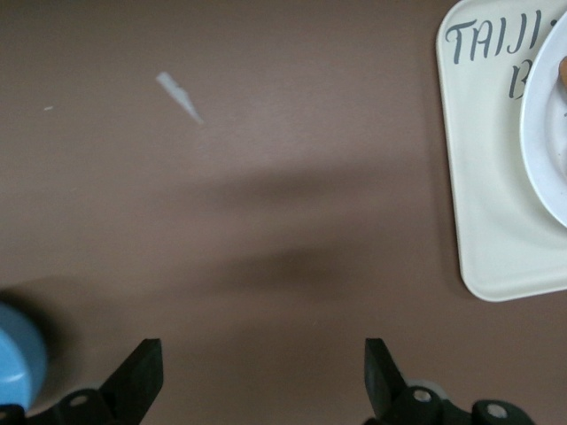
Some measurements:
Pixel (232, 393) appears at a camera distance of 34 centimetres.
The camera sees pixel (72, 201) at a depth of 31 centimetres.
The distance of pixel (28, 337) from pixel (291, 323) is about 23 centimetres.
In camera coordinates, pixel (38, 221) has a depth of 31 centimetres.
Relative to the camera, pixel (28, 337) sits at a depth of 30 centimetres.
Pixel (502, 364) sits 34 centimetres from the camera.
